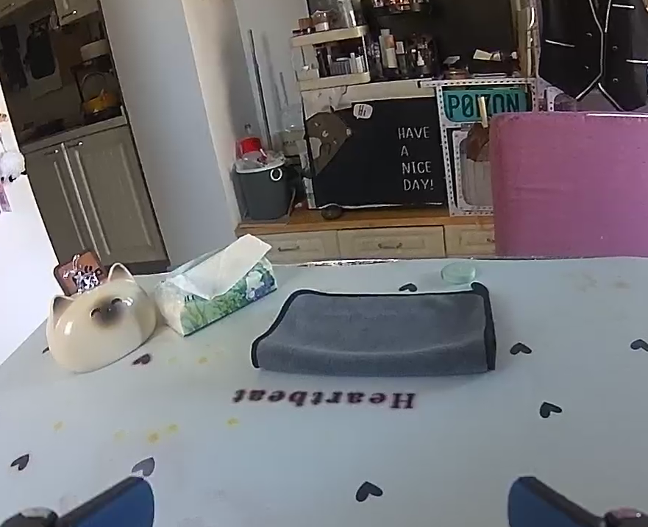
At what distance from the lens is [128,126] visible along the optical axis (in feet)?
8.348

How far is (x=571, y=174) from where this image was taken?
1.885 meters

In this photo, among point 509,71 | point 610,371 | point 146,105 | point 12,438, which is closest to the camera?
point 610,371

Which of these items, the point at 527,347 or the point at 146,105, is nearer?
the point at 527,347

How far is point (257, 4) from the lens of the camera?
2567 mm

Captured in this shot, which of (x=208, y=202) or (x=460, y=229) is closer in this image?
(x=460, y=229)

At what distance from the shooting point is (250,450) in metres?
0.560

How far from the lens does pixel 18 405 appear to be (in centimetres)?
71.0

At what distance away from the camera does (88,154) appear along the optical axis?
2.677 meters

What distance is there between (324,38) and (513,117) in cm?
88.7

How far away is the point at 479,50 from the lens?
234.2 centimetres

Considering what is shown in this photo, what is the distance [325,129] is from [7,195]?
4.704 feet

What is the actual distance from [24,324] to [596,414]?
1475 millimetres

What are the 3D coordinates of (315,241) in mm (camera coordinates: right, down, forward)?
(-38, -102, 2566)

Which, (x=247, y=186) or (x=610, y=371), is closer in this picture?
(x=610, y=371)

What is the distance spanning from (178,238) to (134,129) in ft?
2.025

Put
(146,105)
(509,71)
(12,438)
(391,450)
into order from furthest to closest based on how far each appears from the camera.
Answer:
(146,105), (509,71), (12,438), (391,450)

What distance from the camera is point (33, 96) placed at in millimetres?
3084

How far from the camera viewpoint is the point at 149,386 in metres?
0.699

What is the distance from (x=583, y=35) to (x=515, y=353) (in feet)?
5.571

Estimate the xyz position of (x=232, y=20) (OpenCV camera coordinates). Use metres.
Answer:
(-0.465, -1.254, 2.583)

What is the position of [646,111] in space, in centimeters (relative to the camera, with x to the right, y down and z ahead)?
(126.2, -65.2, 185.8)

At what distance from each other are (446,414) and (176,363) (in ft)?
1.268
